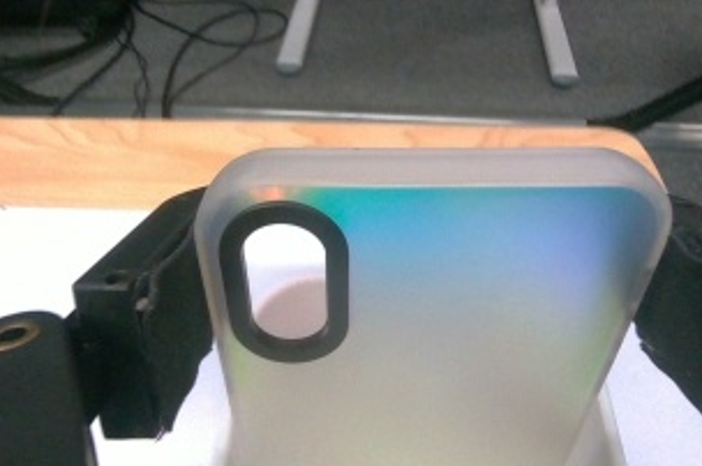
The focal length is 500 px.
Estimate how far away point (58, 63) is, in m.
1.423
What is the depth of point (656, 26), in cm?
154.5
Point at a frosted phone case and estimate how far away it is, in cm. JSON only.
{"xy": [437, 305], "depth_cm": 7.4}
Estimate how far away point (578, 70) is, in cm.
141.1
